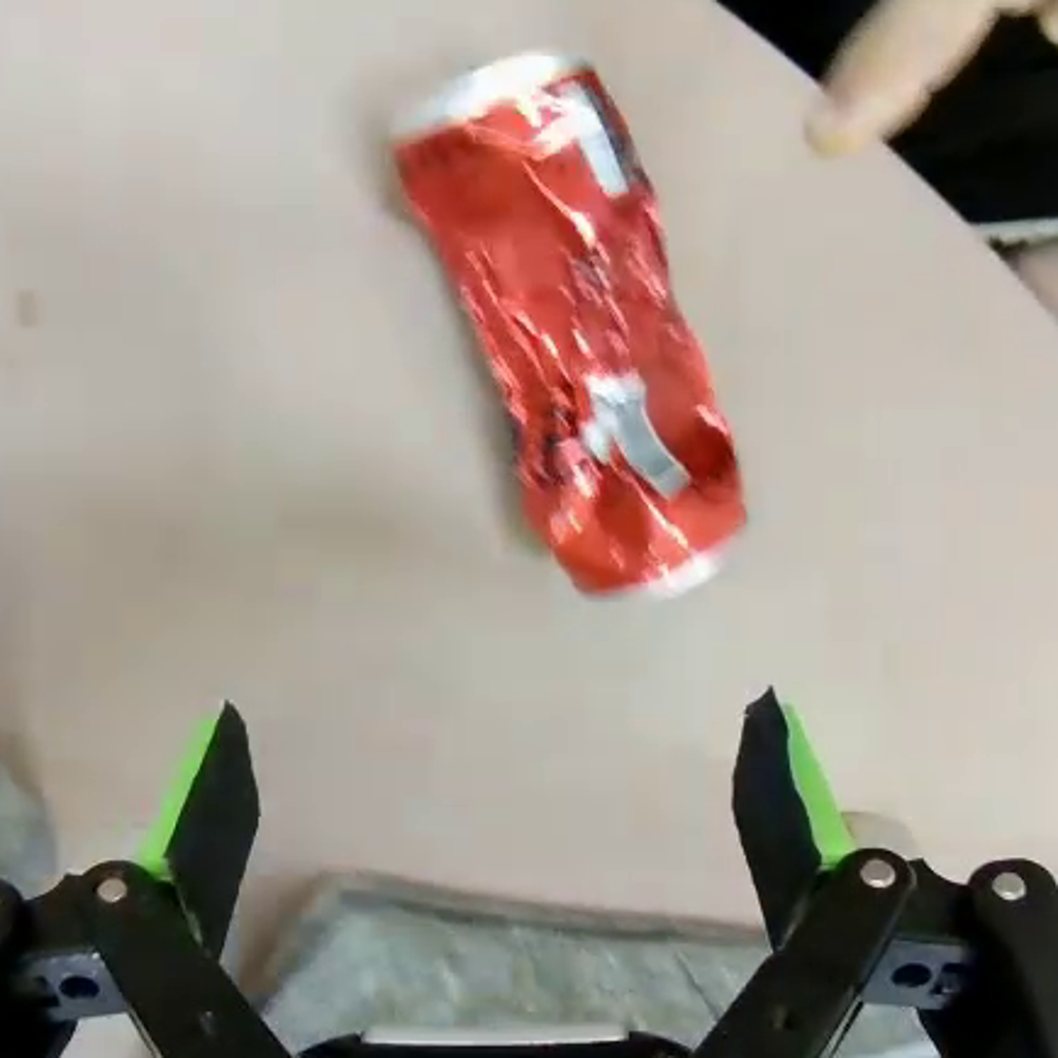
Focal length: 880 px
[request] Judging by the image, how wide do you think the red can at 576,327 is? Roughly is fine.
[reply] It measures about 2 in.
